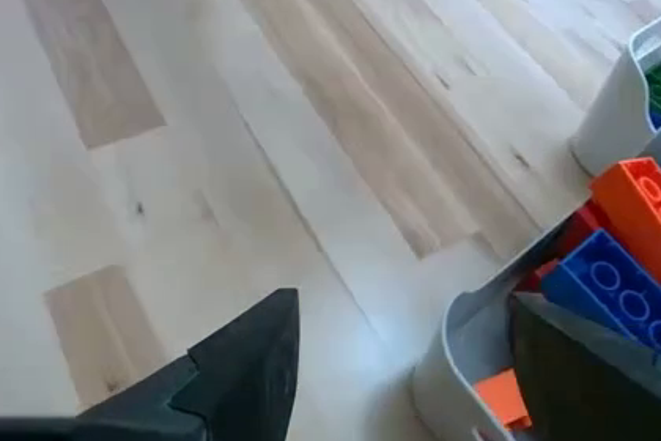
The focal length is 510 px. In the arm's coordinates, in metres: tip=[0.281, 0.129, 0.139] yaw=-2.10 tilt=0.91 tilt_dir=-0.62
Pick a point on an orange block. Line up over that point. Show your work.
Orange block: pixel (658, 229)
Spot straight below the gripper: (344, 430)
Gap right in the image ≈ 0.128 m
Gap up in the image ≈ 0.072 m
Image right, in the arm's axes = (cos(yaw), sin(yaw)) = (cos(-2.10), sin(-2.10)) = (-0.505, -0.863)
Image up, in the arm's axes = (-sin(yaw), cos(yaw)) = (0.863, -0.505)
Move = gap right * image right + gap up * image up = 0.128 * (-0.505, -0.863) + 0.072 * (0.863, -0.505) = (-0.003, -0.147) m
Target = tip + move = (0.281, 0.129) + (-0.003, -0.147) = (0.278, -0.018) m
Distance to move = sqrt((-0.003)^2 + (-0.147)^2) = 0.147 m
Lined up before moving (within 0.02 m)? 0.147 >= 0.02, so no
